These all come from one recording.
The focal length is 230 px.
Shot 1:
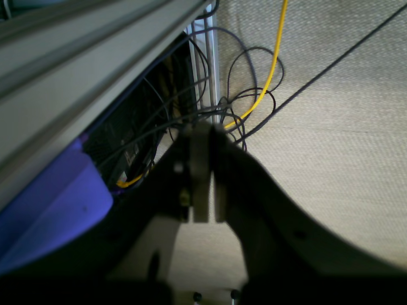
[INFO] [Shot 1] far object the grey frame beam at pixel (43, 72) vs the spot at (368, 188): The spot at (368, 188)
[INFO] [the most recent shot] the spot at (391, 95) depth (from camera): 61.0 centimeters
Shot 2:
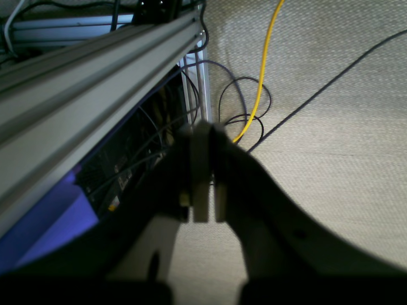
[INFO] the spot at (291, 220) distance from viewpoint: 6.3 centimeters
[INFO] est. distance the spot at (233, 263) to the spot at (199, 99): 94.3 centimeters
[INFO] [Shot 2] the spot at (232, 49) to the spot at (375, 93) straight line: 39.9 centimeters
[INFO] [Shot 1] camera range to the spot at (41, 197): 12.2 centimeters
